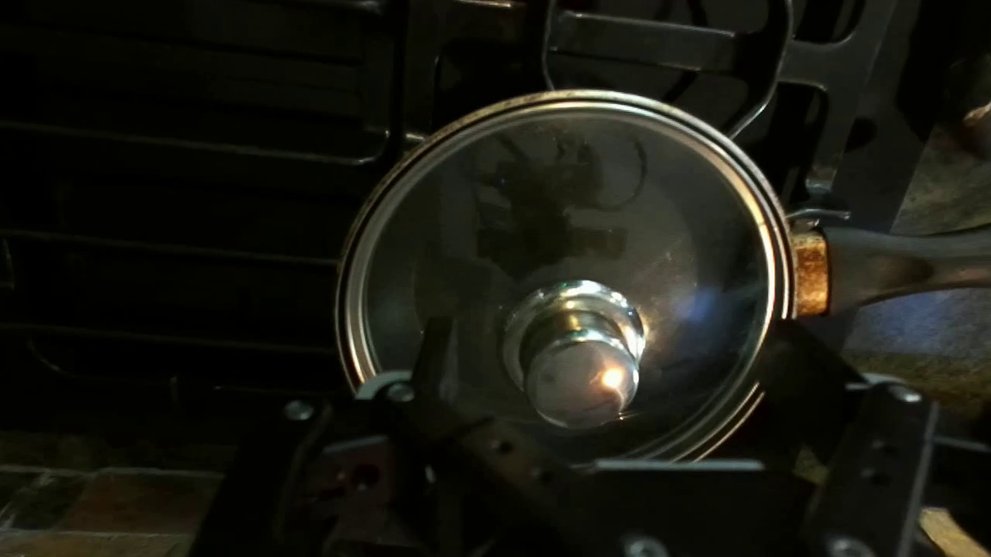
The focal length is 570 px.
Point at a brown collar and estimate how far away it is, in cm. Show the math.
Location: (811, 275)
Edges: (809, 231), (813, 315)
Span in pixels = √((813 − 809)² + (315 − 231)²) = 84 px
Real span ≈ 3.8 cm
Distance = focal length × real span ÷ span in pixels = 570 × 3.8 ÷ 84 = 25.8 cm
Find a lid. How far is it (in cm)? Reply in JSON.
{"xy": [558, 240], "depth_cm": 25.2}
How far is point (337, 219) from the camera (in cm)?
29.9
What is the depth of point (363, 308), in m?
0.245
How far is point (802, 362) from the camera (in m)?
0.138
